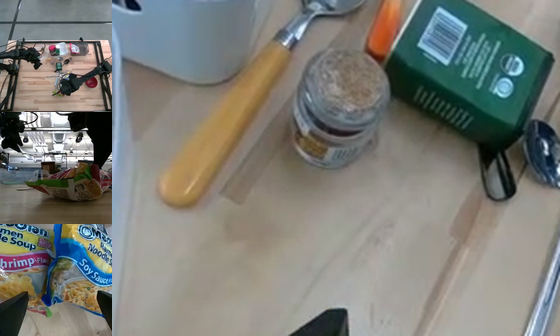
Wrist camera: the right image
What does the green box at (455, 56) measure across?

roughly 8.0 cm

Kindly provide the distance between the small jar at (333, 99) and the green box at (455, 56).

Looks like 8.5 cm.

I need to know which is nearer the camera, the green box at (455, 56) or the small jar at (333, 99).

The small jar is closer to the camera.

